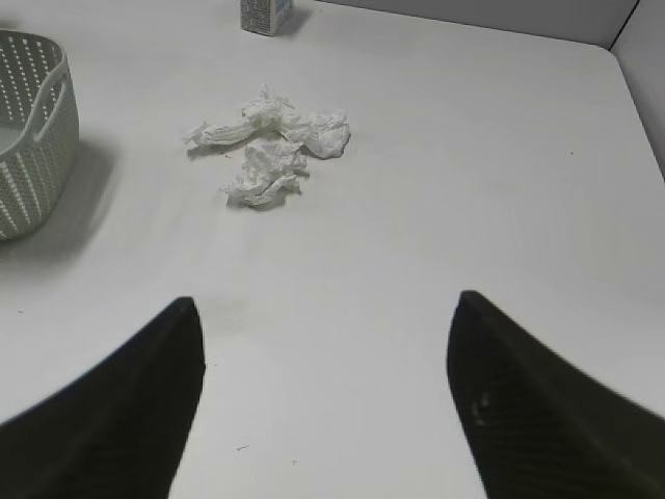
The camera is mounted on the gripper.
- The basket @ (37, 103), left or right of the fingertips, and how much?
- 18.4 centimetres left.
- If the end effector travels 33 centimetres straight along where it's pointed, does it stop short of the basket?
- no
